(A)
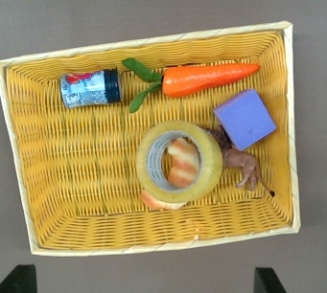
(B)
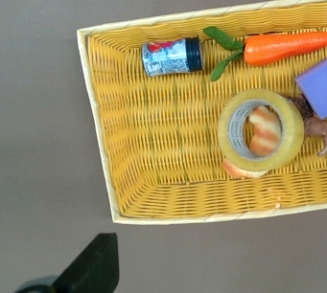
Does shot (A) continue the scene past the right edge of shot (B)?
Yes
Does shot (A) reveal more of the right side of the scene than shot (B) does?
Yes
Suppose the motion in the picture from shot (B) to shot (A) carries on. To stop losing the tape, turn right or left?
Left
